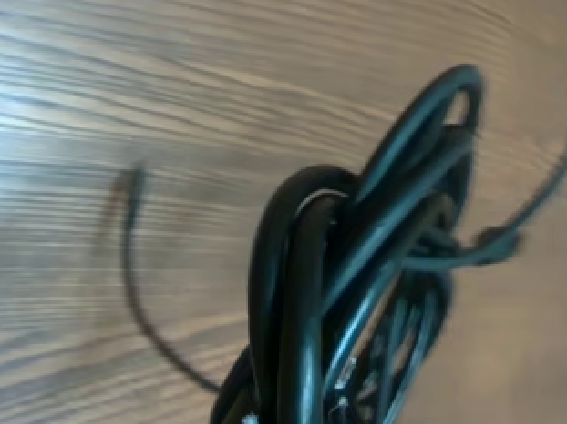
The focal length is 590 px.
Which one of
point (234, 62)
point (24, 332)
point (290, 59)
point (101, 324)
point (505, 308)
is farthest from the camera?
point (505, 308)

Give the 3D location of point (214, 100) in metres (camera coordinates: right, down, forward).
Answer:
(-0.045, -0.073, 0.391)

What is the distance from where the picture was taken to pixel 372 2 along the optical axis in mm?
483

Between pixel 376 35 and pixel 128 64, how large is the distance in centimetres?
22.1

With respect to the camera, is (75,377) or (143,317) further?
(143,317)

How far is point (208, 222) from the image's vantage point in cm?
38.8

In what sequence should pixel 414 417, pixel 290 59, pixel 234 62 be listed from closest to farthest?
pixel 234 62, pixel 290 59, pixel 414 417

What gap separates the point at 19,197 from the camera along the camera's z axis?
0.32m

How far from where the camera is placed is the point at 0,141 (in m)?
0.31

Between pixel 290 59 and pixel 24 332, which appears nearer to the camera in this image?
pixel 24 332

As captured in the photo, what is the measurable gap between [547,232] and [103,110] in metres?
0.51

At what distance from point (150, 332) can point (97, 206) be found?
0.270ft

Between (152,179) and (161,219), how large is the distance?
0.082 feet

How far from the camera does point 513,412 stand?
0.60 metres

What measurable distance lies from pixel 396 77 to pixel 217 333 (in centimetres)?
26.2

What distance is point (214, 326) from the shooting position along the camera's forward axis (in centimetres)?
38.9

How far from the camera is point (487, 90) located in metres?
0.58

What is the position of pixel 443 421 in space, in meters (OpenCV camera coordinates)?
(0.146, 0.191, 0.534)

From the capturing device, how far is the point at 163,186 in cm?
36.8

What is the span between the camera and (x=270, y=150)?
419 mm

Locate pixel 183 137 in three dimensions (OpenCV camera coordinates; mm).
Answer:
(-63, -47, 377)

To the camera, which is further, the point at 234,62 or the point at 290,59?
the point at 290,59

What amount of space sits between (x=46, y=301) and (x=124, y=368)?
6.2 cm
